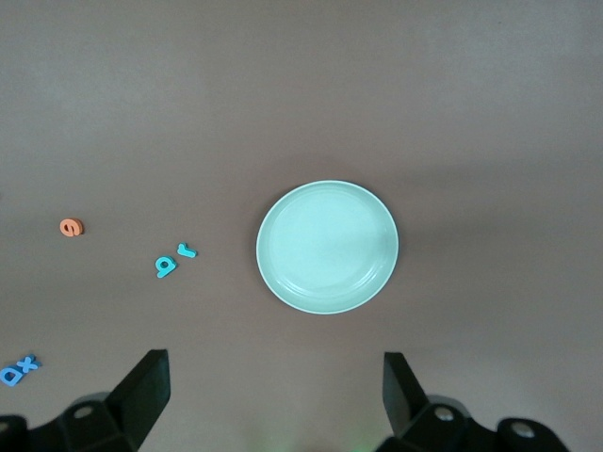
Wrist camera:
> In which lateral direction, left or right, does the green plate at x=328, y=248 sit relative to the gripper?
right
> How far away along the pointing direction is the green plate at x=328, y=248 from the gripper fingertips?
~36.7 centimeters
